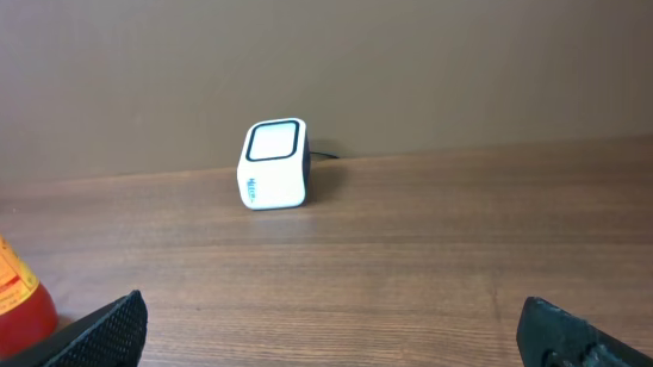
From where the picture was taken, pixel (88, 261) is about 483 millimetres away.
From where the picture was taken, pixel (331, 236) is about 448 millimetres away.
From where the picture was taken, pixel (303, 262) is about 414 millimetres away.
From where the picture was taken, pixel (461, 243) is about 400 millimetres away.
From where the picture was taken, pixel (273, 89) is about 602 millimetres away.
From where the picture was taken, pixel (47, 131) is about 710 millimetres away.
